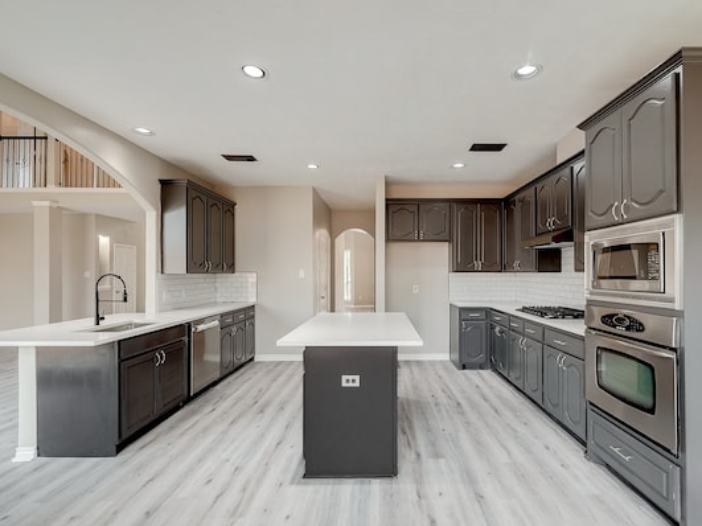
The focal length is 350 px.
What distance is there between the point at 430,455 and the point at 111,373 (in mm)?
2468

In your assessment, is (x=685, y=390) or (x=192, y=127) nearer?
(x=685, y=390)

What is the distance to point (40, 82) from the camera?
257 centimetres

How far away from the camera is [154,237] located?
414 cm

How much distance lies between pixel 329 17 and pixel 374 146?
6.18ft

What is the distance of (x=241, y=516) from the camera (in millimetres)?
2022

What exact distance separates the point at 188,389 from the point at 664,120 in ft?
14.3

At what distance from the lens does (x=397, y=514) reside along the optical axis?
1.95 meters

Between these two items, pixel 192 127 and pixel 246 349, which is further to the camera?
pixel 246 349

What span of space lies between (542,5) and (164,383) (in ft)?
12.9

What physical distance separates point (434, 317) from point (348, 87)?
12.5 feet

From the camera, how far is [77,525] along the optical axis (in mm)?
2030

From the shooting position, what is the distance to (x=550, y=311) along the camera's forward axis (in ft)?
11.5

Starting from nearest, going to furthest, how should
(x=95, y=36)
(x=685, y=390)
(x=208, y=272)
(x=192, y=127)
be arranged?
(x=685, y=390) < (x=95, y=36) < (x=192, y=127) < (x=208, y=272)

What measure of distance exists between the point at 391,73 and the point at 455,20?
1.87 feet

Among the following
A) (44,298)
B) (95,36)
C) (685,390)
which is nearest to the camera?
(685,390)

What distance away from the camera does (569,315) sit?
125 inches

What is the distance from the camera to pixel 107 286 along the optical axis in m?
7.84

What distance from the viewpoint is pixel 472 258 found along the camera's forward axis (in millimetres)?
4924

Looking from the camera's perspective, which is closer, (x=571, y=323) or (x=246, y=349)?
(x=571, y=323)

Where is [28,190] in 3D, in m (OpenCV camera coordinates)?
(-5.57, -1.26, 6.53)

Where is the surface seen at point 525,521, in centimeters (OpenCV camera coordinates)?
(97, 142, 184)

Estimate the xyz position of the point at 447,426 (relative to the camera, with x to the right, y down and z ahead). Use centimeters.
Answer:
(87, 145, 302)
